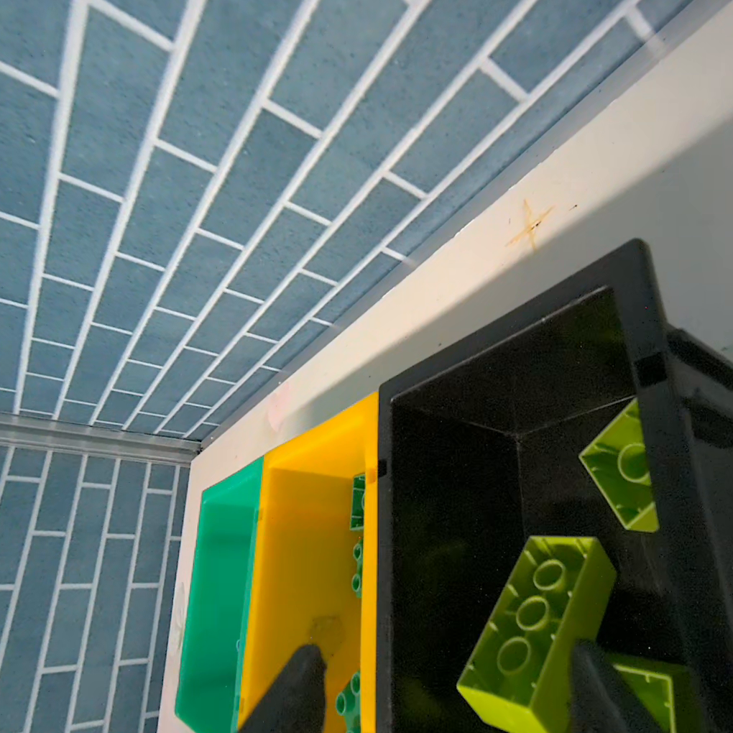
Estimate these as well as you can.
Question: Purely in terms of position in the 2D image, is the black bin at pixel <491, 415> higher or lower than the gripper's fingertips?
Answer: higher

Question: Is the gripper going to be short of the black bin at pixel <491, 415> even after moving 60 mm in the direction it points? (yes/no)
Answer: yes

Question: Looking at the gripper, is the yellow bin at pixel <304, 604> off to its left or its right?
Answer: left

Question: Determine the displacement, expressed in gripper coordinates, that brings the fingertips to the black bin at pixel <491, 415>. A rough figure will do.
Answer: 3 cm to the right, 2 cm down and 13 cm forward

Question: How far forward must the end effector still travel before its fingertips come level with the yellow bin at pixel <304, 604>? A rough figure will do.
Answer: approx. 13 cm

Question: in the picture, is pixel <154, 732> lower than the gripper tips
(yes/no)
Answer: yes

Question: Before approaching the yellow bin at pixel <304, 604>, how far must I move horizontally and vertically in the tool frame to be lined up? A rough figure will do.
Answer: 7 cm to the left and 14 cm down

